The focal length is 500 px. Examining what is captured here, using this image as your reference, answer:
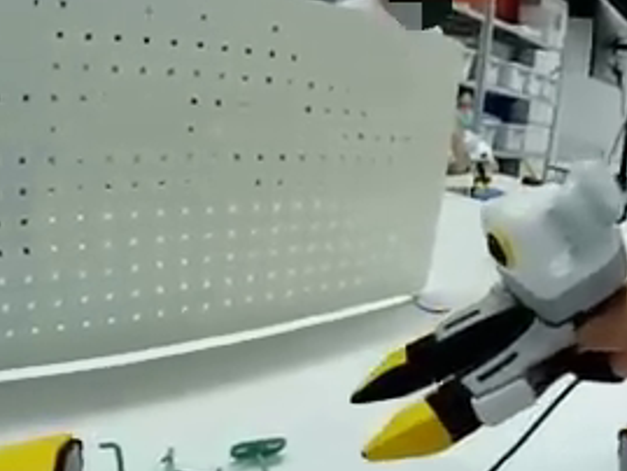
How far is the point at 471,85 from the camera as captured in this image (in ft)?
12.256

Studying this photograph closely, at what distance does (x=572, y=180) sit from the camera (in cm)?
23.2

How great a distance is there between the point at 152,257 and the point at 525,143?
4.692 m

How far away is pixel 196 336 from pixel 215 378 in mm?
62

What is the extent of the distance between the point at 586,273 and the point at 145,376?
1.284ft

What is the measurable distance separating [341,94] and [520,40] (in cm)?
440.8

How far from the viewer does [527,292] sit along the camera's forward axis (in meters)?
0.257

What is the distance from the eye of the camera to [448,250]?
0.951 meters

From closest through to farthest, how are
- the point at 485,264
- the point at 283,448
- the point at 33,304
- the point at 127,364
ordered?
1. the point at 283,448
2. the point at 33,304
3. the point at 127,364
4. the point at 485,264

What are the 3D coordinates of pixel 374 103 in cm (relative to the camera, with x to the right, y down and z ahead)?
(6.9, -15.2, 55.1)

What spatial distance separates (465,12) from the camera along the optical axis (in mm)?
3442

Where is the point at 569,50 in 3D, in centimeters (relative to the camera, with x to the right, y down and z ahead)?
(292.0, -210.3, 480.3)

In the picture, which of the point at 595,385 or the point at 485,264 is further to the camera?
the point at 485,264

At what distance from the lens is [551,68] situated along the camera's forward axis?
439.8 centimetres

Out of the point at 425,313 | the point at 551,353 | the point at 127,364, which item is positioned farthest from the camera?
the point at 425,313

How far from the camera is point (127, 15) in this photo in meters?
0.365

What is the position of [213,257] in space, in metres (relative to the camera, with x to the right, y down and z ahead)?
(-0.101, 0.023, 0.491)

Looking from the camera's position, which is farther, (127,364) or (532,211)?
(127,364)

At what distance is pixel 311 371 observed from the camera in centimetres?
49.2

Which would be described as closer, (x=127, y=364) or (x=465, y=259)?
(x=127, y=364)

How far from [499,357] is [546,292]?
0.147ft

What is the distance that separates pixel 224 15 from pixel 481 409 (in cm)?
38.3

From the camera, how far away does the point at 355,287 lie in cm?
62.6
